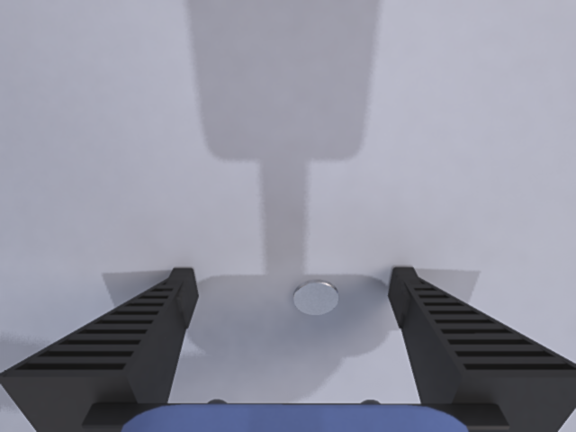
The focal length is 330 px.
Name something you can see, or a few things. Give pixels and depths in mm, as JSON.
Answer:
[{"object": "coin", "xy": [316, 297], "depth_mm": 130}]

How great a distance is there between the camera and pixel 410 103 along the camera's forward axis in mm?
93

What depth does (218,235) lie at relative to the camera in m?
0.117

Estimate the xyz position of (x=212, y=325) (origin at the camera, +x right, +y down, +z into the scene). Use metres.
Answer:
(-0.032, 0.047, 0.142)

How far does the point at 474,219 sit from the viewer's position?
11.4 cm

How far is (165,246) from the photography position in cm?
12.0

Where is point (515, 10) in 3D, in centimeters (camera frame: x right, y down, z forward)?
(5.6, -5.1, 8.2)

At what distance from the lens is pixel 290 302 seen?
0.135m

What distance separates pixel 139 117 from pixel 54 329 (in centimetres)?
10.9

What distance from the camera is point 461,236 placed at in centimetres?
11.7

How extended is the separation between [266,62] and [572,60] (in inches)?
3.19

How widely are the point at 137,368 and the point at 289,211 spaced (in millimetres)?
62

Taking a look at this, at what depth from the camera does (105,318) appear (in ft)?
0.321

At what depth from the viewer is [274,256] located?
4.82 inches
